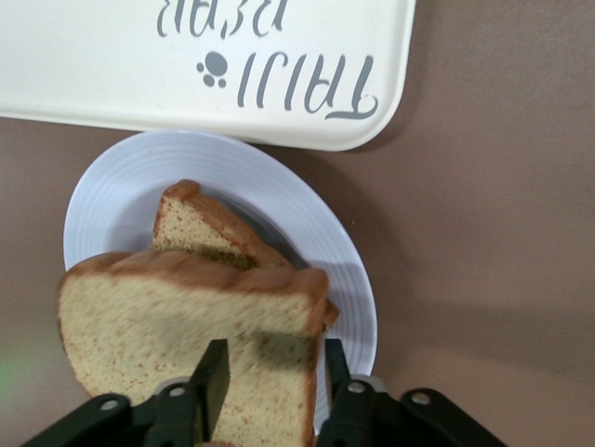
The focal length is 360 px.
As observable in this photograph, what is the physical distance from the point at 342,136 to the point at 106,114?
16.2 cm

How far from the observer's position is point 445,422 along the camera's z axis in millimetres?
96

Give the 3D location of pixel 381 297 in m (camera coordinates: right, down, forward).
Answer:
(0.050, 0.044, 0.219)

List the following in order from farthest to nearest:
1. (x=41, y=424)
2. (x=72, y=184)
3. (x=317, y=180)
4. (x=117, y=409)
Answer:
1. (x=41, y=424)
2. (x=72, y=184)
3. (x=317, y=180)
4. (x=117, y=409)

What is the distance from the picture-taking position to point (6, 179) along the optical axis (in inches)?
11.66

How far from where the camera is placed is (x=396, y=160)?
7.55 inches

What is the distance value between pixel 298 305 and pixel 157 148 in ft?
0.391

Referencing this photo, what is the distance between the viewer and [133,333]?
18.4 cm

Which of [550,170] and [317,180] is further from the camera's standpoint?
[317,180]

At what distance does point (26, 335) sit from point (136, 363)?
0.837ft

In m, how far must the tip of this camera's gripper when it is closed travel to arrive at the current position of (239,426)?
0.053

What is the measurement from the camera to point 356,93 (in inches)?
7.22

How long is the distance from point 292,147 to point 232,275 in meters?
0.081

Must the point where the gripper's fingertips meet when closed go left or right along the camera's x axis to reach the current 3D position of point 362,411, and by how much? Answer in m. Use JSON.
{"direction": "right", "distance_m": 0.029}

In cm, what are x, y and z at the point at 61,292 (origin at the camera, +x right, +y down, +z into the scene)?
(-13.0, 3.7, 19.4)

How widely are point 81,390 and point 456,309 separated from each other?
0.363 m

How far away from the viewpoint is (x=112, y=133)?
0.247 metres

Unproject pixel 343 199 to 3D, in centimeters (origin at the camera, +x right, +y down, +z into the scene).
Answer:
(2.5, -1.5, 20.8)

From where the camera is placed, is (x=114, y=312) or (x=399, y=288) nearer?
(x=114, y=312)

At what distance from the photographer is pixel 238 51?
0.198 m

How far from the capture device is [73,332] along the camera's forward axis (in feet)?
0.649

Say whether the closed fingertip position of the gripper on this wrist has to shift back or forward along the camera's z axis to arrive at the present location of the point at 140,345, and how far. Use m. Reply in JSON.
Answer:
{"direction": "forward", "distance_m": 0.021}

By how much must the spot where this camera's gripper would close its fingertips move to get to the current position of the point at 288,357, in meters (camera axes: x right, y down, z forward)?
(0.006, 0.001, 0.000)

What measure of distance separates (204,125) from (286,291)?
4.70 inches

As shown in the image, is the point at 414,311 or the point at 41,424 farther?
the point at 41,424

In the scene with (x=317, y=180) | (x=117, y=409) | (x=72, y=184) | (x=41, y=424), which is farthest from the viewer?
(x=41, y=424)

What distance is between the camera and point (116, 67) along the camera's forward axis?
8.92 inches
